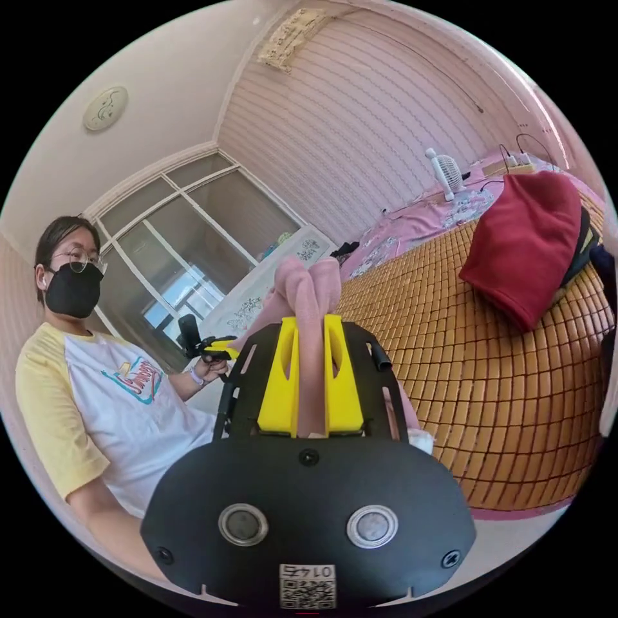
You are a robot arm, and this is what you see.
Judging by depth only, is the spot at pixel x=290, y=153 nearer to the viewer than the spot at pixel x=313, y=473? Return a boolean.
False
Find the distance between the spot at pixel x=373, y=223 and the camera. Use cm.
Its depth is about 193 centimetres.
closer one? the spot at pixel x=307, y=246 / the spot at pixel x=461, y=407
It looks like the spot at pixel x=461, y=407 is nearer.
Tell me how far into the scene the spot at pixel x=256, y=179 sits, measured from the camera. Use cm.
Roughly 214 centimetres from the viewpoint.
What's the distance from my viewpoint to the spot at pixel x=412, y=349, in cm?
Looks like 42 centimetres.
